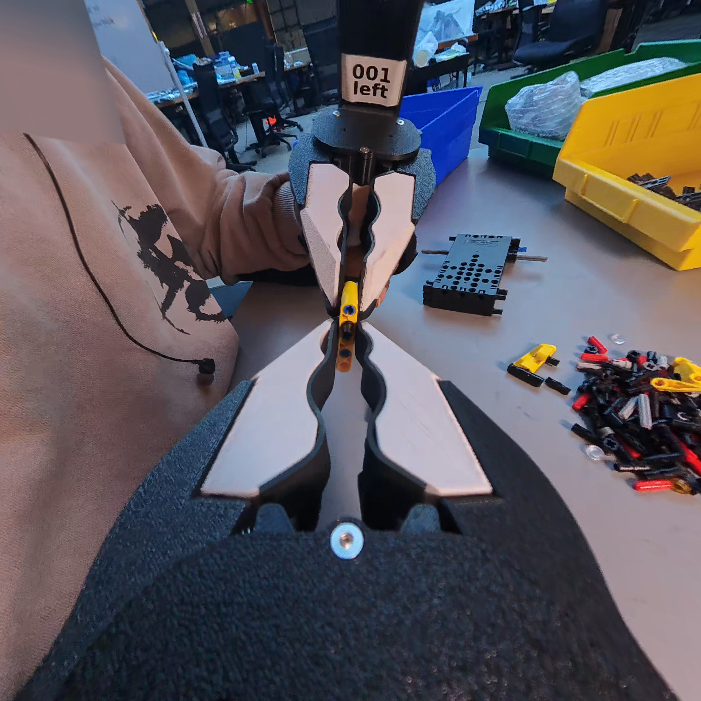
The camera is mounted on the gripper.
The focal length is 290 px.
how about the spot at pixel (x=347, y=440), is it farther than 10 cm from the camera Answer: Yes
